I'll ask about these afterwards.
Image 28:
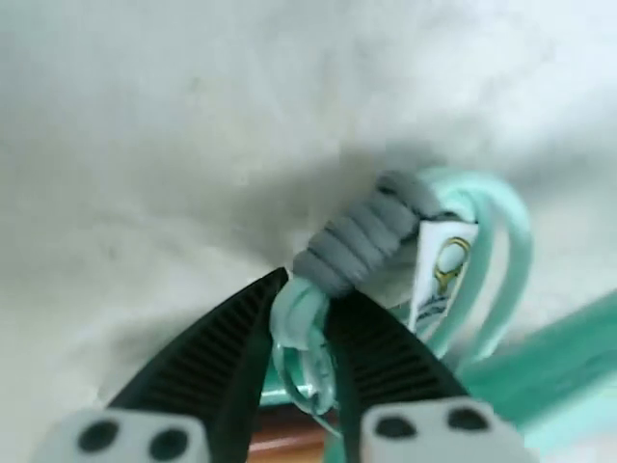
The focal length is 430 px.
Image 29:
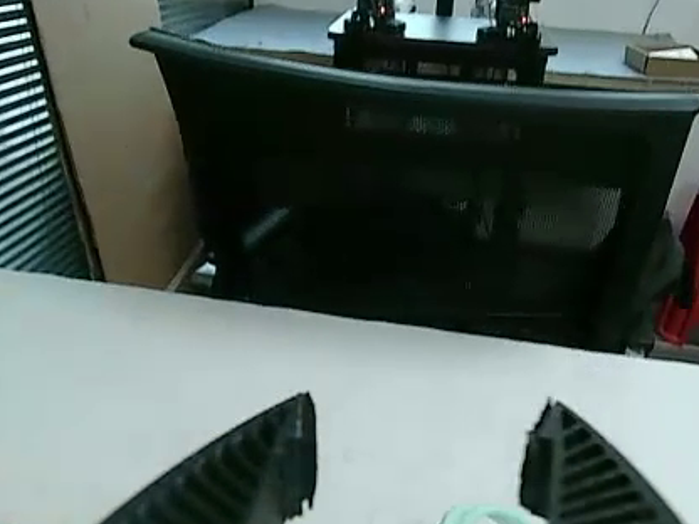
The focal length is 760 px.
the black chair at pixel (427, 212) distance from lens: 68.0 cm
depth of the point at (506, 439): 46.8 cm
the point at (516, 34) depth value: 121.6 cm
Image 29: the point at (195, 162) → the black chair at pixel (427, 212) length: 23.0 cm
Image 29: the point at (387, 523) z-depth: 40.3 cm
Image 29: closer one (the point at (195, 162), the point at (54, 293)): The point at (54, 293)
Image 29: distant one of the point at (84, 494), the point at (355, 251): The point at (355, 251)
